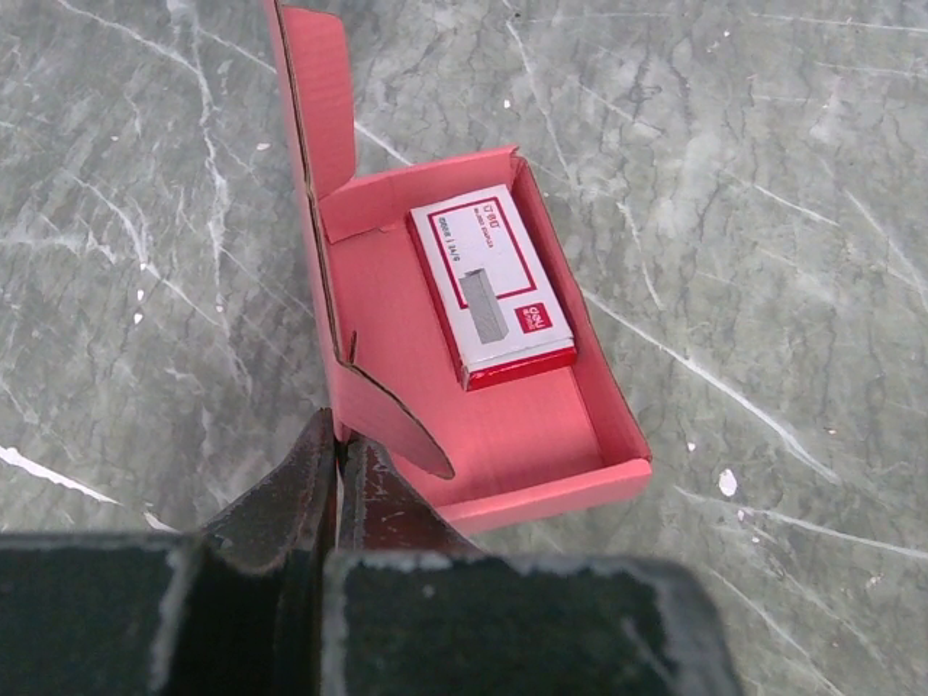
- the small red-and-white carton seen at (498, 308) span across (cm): 4
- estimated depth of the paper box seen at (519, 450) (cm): 21
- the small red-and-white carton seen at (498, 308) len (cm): 7
